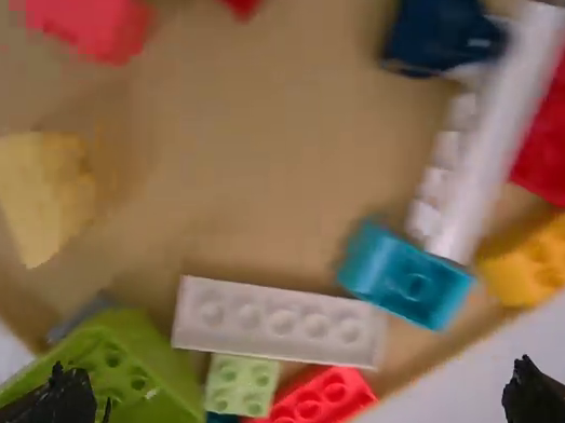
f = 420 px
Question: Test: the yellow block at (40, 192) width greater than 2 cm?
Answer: Yes

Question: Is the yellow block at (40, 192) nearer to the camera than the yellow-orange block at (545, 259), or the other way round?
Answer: The yellow block

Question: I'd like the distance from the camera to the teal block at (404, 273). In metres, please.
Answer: 0.193 m

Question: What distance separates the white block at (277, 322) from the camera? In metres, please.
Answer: 0.196 m

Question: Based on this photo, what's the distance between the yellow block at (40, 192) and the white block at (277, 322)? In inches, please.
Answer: 4.3 in

